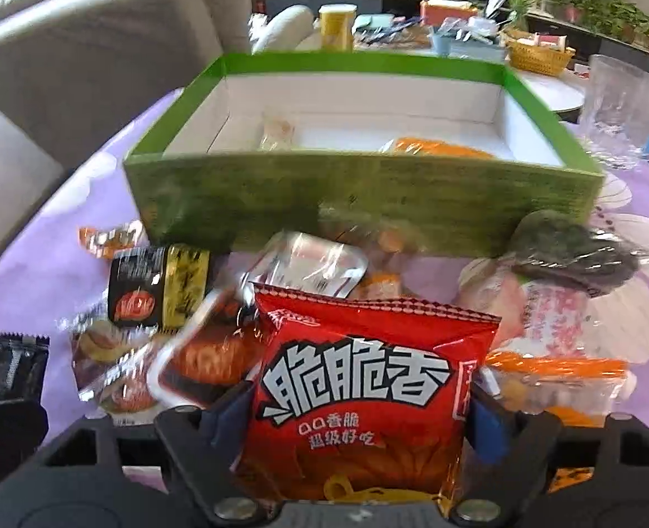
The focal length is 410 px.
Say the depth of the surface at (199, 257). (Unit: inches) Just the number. 7.8
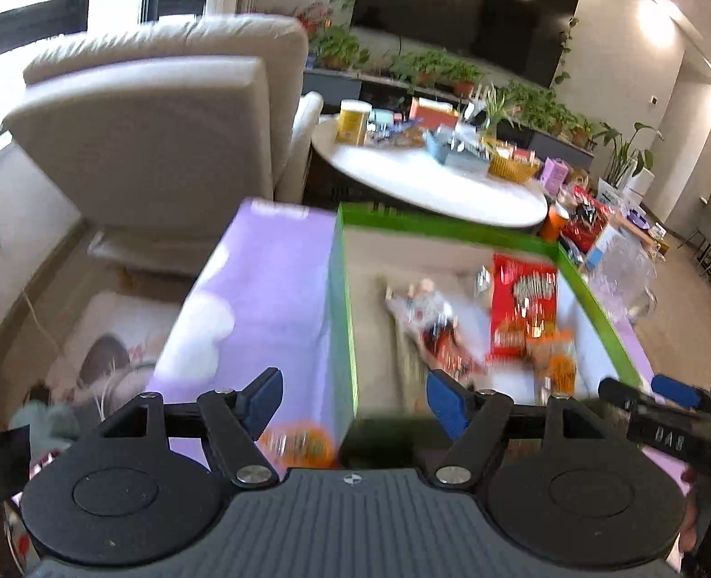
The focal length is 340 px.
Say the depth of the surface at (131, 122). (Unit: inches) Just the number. 15.5
